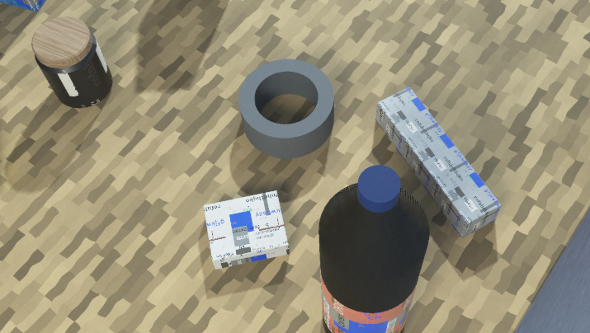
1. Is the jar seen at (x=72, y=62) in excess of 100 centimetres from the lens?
No
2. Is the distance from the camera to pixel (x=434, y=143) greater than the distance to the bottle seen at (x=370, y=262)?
Yes
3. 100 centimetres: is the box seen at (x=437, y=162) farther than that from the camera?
No
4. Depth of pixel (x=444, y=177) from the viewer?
About 81.5 centimetres
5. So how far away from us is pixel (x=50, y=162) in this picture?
About 89.5 centimetres
